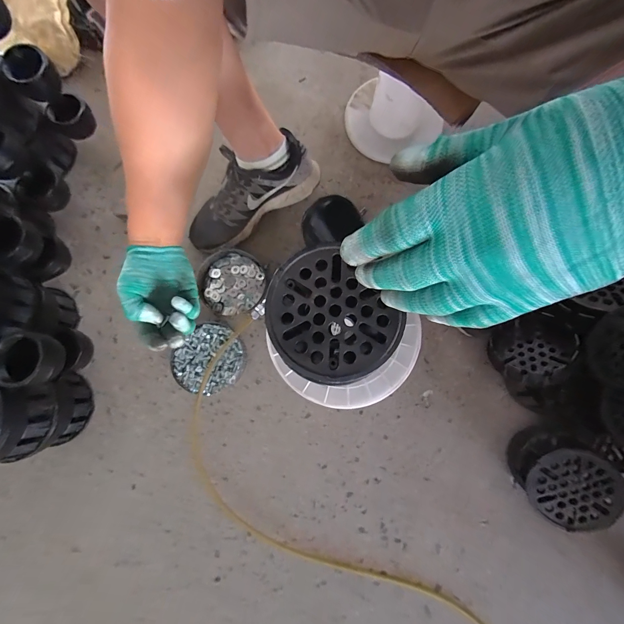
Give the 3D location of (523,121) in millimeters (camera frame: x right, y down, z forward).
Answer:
(93, -83, 136)

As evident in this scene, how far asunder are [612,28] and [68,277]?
0.838m

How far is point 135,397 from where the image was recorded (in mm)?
587

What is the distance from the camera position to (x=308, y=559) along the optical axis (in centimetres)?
52.8

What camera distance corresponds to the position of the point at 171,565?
1.740 feet

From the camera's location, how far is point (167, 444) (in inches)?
22.38

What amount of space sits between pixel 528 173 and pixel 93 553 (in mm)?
785

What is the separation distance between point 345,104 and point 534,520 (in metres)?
0.882

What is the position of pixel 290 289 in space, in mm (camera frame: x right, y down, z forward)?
(-21, -22, 305)

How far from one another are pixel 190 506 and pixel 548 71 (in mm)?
776

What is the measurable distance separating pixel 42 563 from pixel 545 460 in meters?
0.868

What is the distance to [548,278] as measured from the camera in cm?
14.2

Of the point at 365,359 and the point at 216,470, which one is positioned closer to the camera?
the point at 365,359

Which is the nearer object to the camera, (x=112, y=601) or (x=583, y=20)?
(x=583, y=20)

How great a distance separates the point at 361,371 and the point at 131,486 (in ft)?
1.721

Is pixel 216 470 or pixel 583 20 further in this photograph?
pixel 216 470

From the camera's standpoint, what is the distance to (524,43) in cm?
31.2

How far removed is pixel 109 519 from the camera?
1.793ft

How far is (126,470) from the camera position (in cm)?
55.9

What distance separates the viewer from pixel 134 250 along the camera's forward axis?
1.332 ft

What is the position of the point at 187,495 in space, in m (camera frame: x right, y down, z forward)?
(-0.224, 0.330, 0.550)
